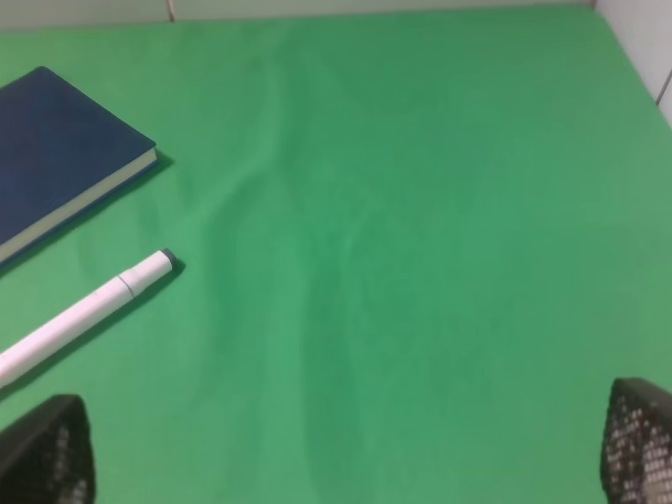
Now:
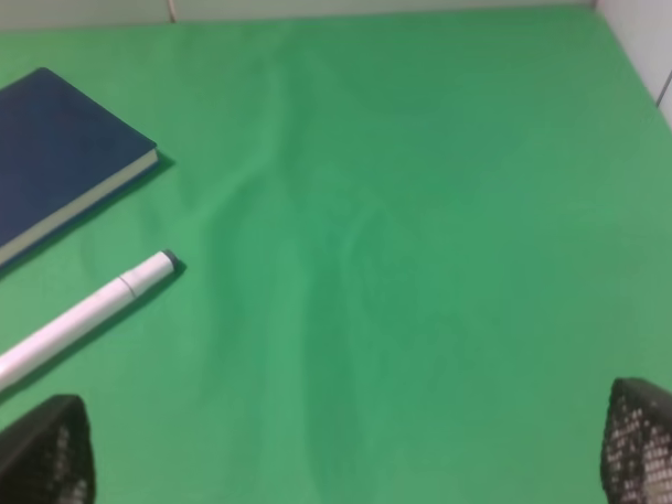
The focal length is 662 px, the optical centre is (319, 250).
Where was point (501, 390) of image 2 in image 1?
[501, 390]
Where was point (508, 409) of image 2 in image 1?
[507, 409]
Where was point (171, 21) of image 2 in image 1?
[170, 20]
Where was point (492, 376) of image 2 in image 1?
[492, 375]
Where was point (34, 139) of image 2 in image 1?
[33, 138]
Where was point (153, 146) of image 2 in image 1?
[153, 145]
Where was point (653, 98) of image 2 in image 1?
[653, 97]
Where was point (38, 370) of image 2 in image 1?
[36, 369]
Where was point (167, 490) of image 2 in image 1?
[165, 489]
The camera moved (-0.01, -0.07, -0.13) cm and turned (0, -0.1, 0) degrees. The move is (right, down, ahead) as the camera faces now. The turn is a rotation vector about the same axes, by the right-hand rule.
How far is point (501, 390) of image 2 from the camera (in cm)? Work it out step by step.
Same point in image 1: (501, 390)
Lens distortion: small
Without the rotation = (501, 390) rotated by (0, 0.1, 0) degrees = (502, 390)
Parallax in x = 502 − 501 = 1 px, too small to triangulate
Depth ≈ 37.9 cm
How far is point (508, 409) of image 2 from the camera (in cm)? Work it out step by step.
Same point in image 1: (507, 409)
Lens distortion: small
Without the rotation = (507, 409) rotated by (0, 0.1, 0) degrees = (508, 409)
Parallax in x = 508 − 508 = 0 px, too small to triangulate
Depth ≈ 37.1 cm
